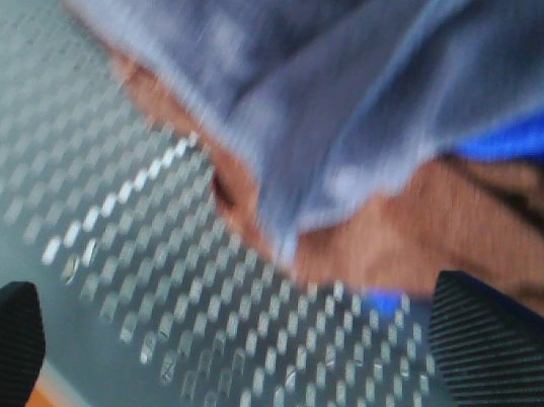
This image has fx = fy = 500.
lateral move to align with the towel seen at (316, 82)	Right by 1 inch.
distance from fingertips to the perforated grey basket seen at (164, 295)	4 inches.
depth at the towel seen at (316, 82)	6 inches.
